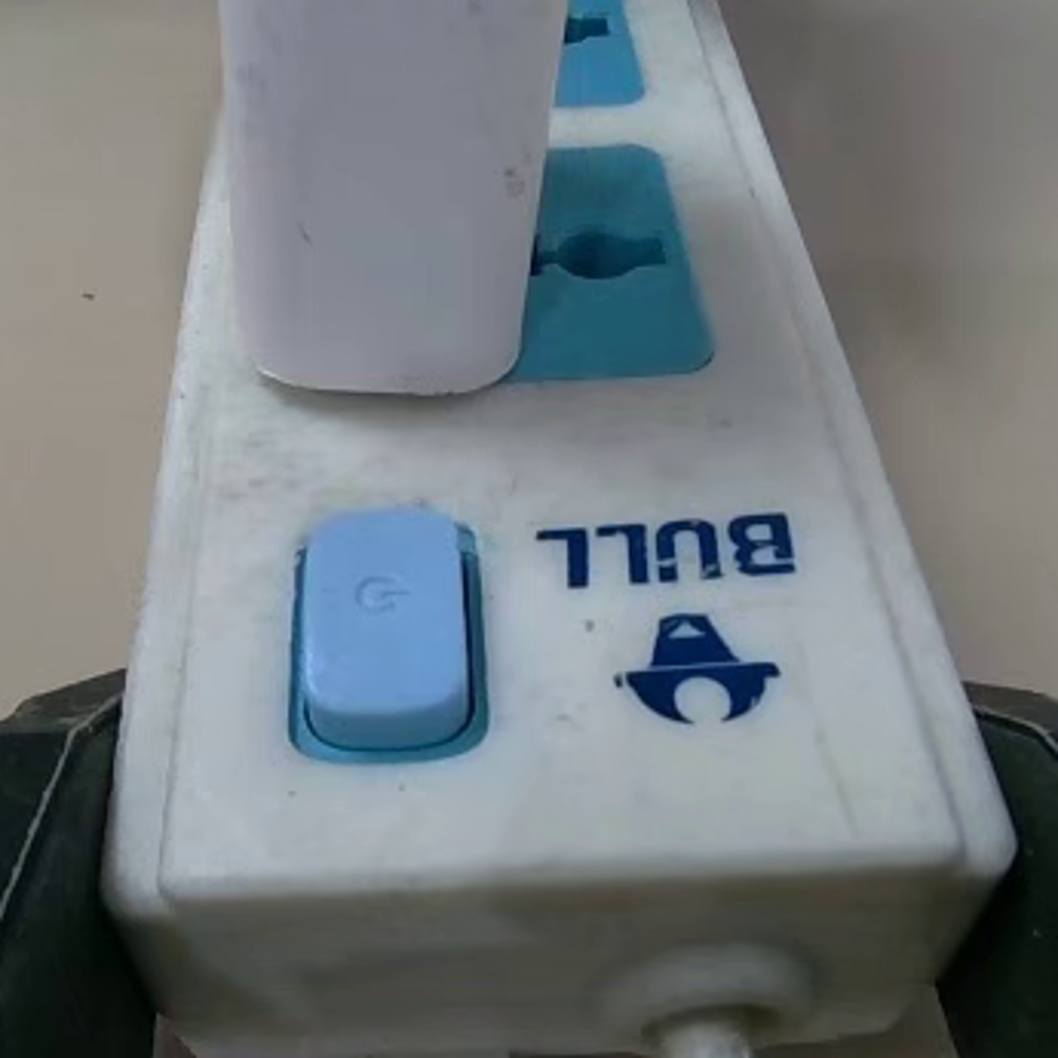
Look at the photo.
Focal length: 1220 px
Prompt: Looking at the picture, what's the actual width of the blue switch?
Response: Close to 0.4 in.

Prompt: From where this photo was taken, how far away is the blue switch?
Response: 3.1 in, roughly.

